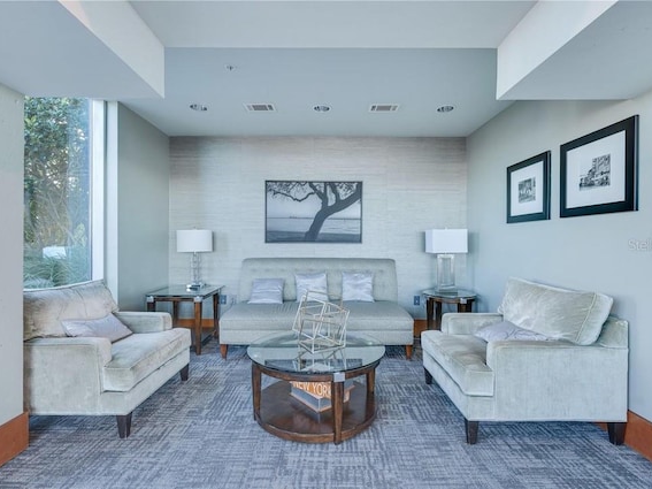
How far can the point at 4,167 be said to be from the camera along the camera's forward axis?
2.05 m

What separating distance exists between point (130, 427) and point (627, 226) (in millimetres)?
3438

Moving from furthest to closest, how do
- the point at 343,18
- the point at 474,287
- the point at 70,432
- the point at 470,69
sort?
1. the point at 474,287
2. the point at 470,69
3. the point at 70,432
4. the point at 343,18

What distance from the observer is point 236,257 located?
4.92m

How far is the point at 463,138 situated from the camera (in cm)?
495

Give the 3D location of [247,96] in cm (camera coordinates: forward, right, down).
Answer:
(348, -75, -142)

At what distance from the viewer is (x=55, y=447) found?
2.22 meters

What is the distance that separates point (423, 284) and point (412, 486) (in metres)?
3.24

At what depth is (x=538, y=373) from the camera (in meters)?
2.22

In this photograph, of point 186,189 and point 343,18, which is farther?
point 186,189

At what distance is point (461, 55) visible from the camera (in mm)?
2686

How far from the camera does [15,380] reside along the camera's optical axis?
6.97 ft

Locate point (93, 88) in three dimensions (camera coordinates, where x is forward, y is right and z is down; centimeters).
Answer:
(209, -134, -91)

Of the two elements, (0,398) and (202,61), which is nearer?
(0,398)

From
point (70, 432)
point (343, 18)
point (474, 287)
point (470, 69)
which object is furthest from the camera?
point (474, 287)

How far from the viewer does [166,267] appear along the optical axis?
4.82 metres

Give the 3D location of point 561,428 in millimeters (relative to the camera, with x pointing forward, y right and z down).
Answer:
(2472, 1602, 1251)

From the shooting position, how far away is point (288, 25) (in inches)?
74.5

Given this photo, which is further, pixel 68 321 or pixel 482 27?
pixel 68 321

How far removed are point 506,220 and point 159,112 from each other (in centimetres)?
392

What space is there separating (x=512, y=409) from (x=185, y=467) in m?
1.95

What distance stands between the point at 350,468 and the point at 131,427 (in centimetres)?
150

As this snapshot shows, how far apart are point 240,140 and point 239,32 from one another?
3.04 metres
